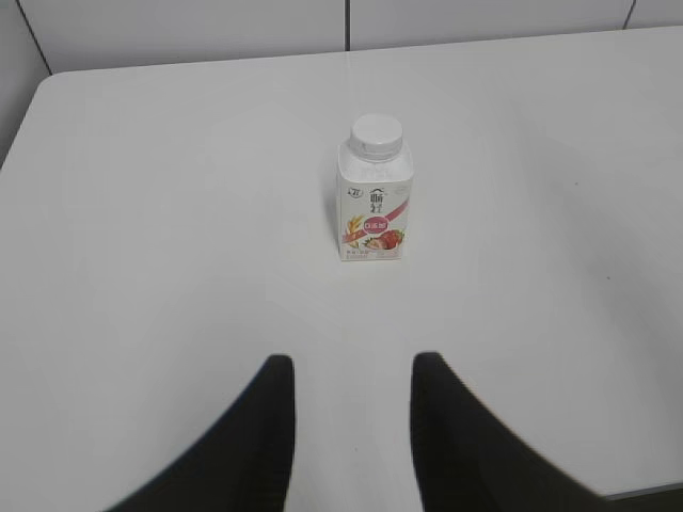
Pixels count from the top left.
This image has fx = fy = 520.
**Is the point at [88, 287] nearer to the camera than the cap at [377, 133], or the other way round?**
the cap at [377, 133]

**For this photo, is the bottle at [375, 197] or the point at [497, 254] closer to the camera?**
the bottle at [375, 197]

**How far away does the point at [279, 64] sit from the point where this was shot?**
0.680 metres

